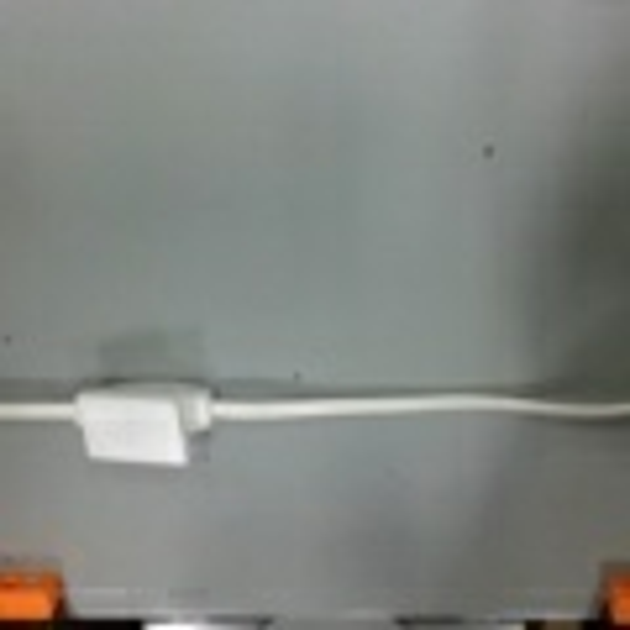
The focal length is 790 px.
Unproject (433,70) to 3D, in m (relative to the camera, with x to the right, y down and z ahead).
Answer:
(0.035, -0.103, 0.305)

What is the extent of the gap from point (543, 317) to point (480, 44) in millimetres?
113

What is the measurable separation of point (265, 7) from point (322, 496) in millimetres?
209

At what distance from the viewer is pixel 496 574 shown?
0.384 meters

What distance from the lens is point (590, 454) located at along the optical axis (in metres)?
0.360

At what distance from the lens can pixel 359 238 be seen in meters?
0.327

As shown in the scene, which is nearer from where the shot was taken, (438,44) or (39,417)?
(438,44)

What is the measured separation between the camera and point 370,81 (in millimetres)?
307

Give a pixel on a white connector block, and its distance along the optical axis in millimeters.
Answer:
[133,427], 328 millimeters

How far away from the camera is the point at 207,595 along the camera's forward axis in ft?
1.282

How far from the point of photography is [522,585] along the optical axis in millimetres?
386

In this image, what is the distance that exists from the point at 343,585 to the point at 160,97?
238 millimetres

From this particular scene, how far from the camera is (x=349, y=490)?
1.207 feet

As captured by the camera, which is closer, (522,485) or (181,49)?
(181,49)

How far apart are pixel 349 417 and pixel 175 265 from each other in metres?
0.101

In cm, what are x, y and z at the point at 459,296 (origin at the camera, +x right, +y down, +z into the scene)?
(5.0, -1.8, 33.5)

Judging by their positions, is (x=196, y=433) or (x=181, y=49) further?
(x=196, y=433)

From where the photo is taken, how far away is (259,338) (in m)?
0.342

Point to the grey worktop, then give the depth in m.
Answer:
(317,170), 0.318 m
